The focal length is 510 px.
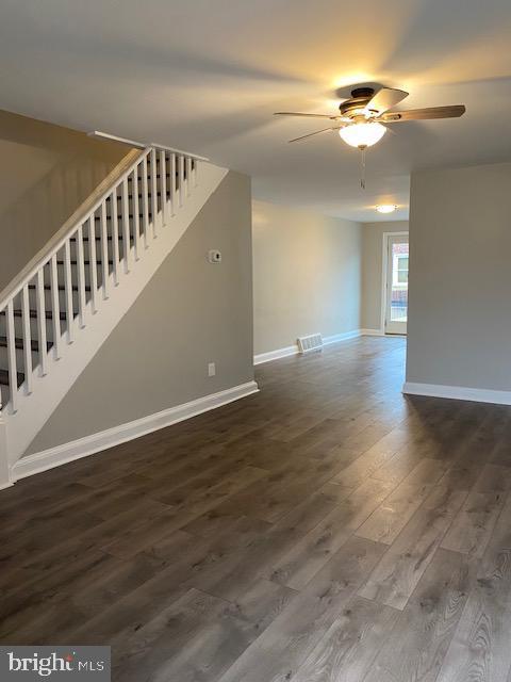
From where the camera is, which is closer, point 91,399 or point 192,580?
point 192,580

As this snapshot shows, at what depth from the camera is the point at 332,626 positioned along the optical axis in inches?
73.8

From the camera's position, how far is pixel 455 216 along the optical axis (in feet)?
16.6

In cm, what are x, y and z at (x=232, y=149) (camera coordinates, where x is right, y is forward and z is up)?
(-19, 418, 158)

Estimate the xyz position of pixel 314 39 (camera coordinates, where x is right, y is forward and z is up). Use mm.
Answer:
(266, 2281, 1356)

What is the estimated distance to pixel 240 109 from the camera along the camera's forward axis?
3.18m

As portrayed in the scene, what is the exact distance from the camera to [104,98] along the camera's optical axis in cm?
304

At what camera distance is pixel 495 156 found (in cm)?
448

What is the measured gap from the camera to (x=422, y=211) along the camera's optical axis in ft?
17.1

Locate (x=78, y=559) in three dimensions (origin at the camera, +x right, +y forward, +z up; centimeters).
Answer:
(-82, 234, -101)

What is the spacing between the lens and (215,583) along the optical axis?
7.07 ft

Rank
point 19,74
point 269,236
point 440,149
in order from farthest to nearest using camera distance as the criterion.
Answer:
point 269,236 → point 440,149 → point 19,74

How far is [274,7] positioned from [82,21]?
2.66 feet

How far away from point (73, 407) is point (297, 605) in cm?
229

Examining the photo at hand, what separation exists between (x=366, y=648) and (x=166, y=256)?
3.39 metres

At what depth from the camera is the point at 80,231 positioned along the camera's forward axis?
3602 mm

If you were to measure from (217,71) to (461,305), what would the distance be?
11.6 feet

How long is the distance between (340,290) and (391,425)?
18.5 feet

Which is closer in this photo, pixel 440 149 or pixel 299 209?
pixel 440 149

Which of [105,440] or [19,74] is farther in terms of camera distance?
[105,440]

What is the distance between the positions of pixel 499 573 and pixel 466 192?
12.6 ft

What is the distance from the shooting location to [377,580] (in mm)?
2162

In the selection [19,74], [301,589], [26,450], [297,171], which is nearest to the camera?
[301,589]
